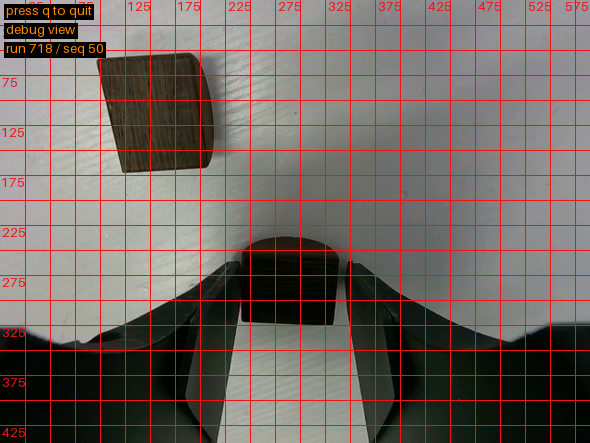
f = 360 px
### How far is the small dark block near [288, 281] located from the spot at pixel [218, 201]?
approx. 1.6 inches

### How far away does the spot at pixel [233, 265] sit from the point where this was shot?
approx. 5.5 inches

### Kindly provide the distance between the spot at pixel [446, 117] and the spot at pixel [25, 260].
approx. 7.0 inches

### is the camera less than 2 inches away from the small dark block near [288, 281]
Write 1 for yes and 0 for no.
0

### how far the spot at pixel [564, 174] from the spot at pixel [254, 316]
approx. 5.1 inches

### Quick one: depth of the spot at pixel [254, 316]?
approx. 5.4 inches

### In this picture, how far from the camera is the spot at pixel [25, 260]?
approx. 5.9 inches

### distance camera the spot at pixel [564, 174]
approx. 5.3 inches

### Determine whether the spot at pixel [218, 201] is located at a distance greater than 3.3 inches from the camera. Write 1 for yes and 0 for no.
1

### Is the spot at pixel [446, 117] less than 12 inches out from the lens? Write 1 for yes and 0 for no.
1

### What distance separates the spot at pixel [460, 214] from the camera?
approx. 5.6 inches

